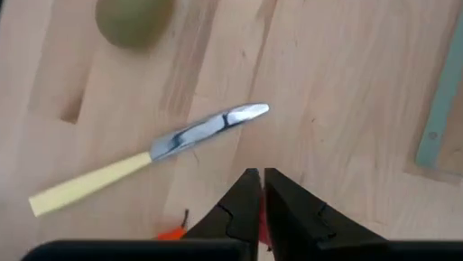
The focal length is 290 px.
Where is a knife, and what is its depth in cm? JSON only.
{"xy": [66, 192], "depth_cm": 24.7}
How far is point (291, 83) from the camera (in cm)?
24.7
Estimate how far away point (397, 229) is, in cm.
24.6
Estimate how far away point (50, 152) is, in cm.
25.6
